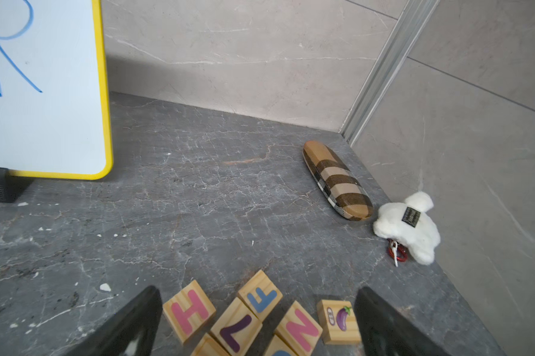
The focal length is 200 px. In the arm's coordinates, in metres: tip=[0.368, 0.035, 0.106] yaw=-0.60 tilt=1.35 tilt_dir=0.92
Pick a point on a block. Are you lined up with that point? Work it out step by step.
Block: pixel (189, 309)
Where the gripper would land if lowered straight down: (235, 347)
Error right in the picture: about -0.038 m
Error up in the picture: about 0.020 m
Picture right, in the arm's axes = (cos(yaw), sin(yaw)) = (cos(-0.60), sin(-0.60)) = (0.825, -0.565)
Picture up, in the arm's axes = (-sin(yaw), cos(yaw)) = (0.565, 0.825)
Move = error right * picture right + error up * picture up = -0.038 * (0.825, -0.565) + 0.020 * (0.565, 0.825) = (-0.020, 0.038) m
Goal = tip + move = (0.368, 0.035) + (-0.020, 0.038) = (0.348, 0.073) m
Length of the move = sqrt((-0.020)^2 + 0.038^2) = 0.043 m
Lined up (within 0.02 m)? 0.043 >= 0.02, so no
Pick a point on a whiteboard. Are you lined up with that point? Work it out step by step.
Whiteboard: pixel (47, 115)
Where the gripper would land if lowered straight down: (235, 347)
Error right in the picture: about -0.200 m
Error up in the picture: about 0.135 m
Picture right, in the arm's axes = (cos(yaw), sin(yaw)) = (cos(-0.60), sin(-0.60)) = (0.825, -0.565)
Picture up, in the arm's axes = (-sin(yaw), cos(yaw)) = (0.565, 0.825)
Move = error right * picture right + error up * picture up = -0.200 * (0.825, -0.565) + 0.135 * (0.565, 0.825) = (-0.089, 0.224) m
Goal = tip + move = (0.368, 0.035) + (-0.089, 0.224) = (0.279, 0.259) m
Length of the move = sqrt((-0.089)^2 + 0.224^2) = 0.241 m
Lined up (within 0.02 m)? 0.241 >= 0.02, so no
